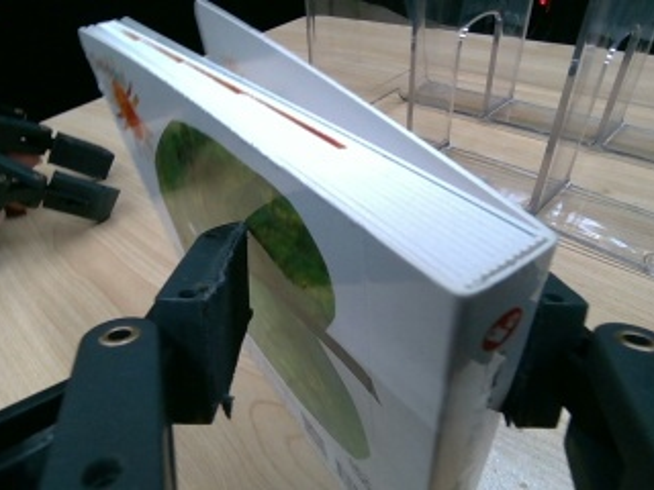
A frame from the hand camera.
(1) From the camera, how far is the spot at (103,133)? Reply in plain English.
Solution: In camera coordinates, the spot at (103,133) has a depth of 389 mm.
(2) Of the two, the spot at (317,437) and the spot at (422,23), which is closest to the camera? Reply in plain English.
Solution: Weighing the spot at (317,437) against the spot at (422,23) for camera distance, the nearer is the spot at (317,437).
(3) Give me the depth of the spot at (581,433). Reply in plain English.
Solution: The depth of the spot at (581,433) is 73 mm.
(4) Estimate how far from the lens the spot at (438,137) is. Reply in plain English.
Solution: The spot at (438,137) lies at roughly 295 mm from the camera.
